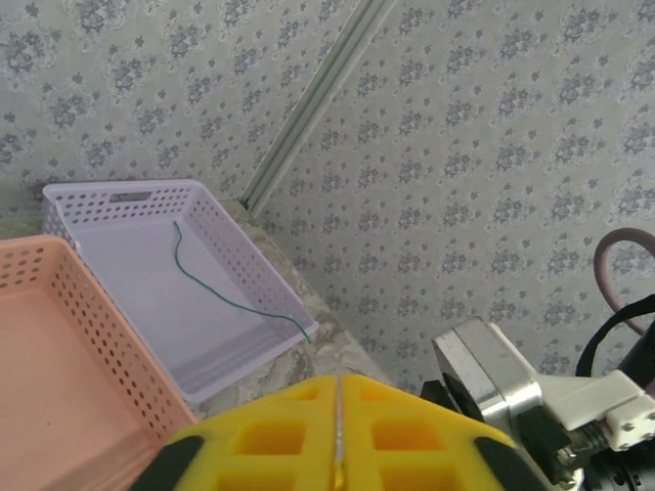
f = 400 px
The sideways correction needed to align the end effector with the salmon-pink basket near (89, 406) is 265 mm left.
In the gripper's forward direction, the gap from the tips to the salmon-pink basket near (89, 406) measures 239 mm.
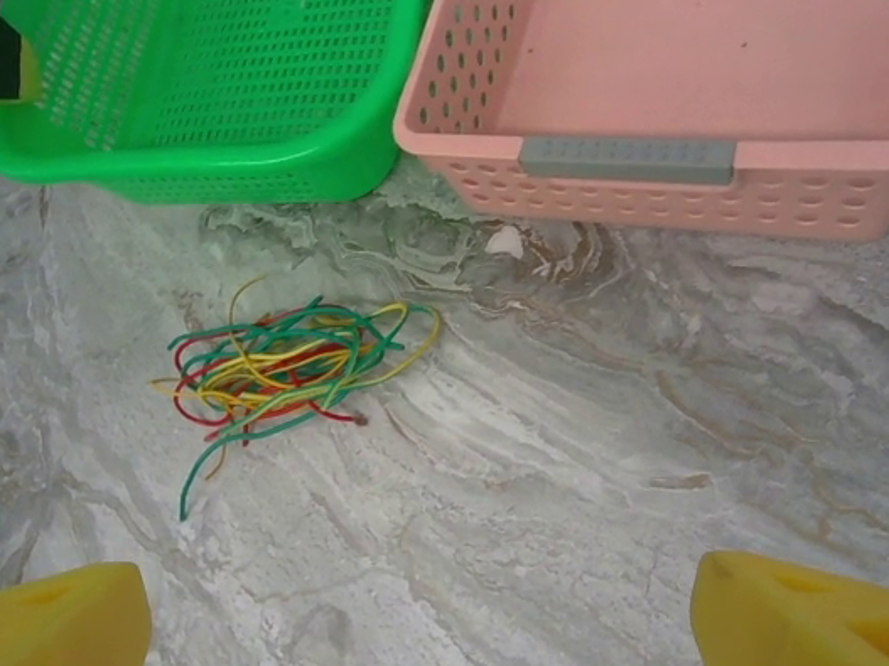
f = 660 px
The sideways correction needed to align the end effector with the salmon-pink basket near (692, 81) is 143 mm right.
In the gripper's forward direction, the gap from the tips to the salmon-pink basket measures 289 mm.
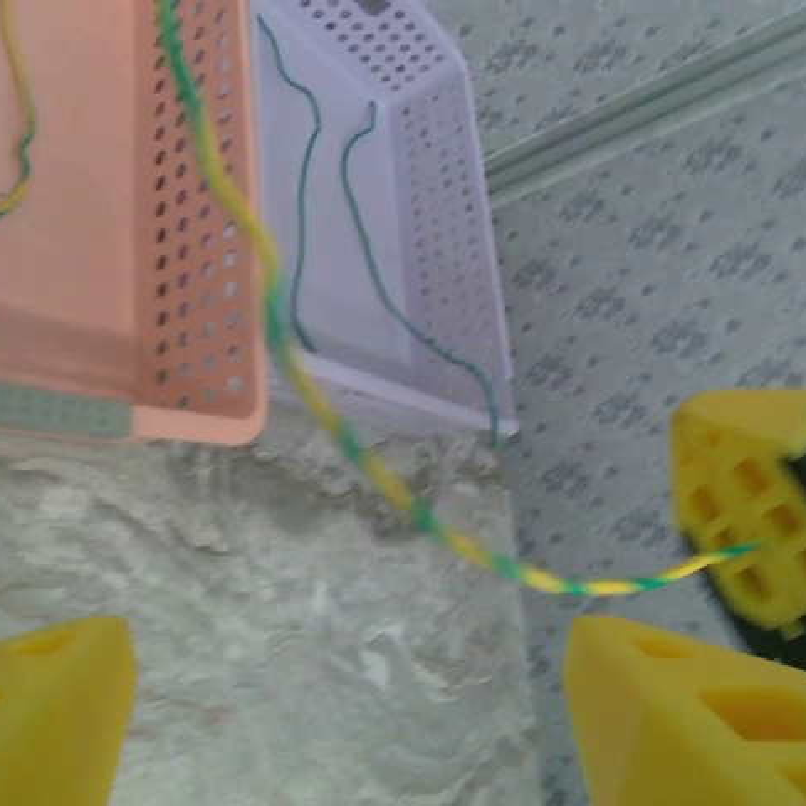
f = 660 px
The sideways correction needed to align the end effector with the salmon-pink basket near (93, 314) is 120 mm left.
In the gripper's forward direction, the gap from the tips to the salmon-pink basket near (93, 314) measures 228 mm.
